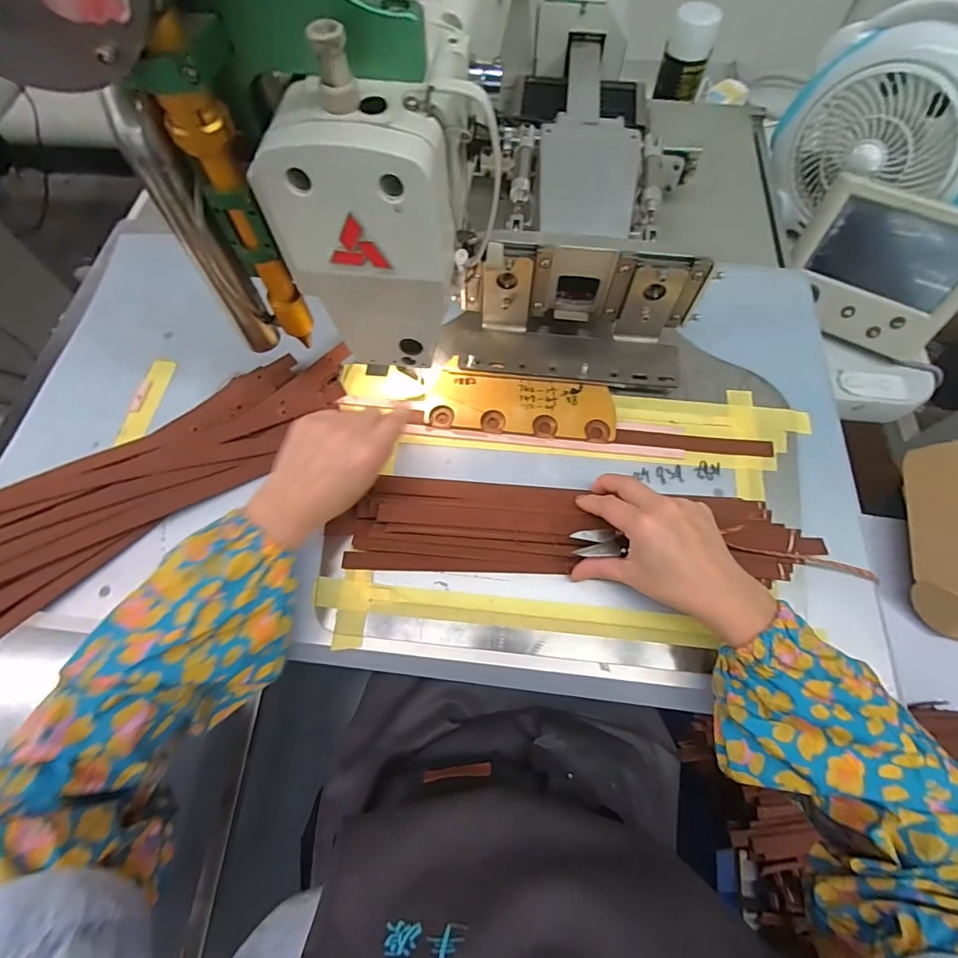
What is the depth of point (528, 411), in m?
0.462
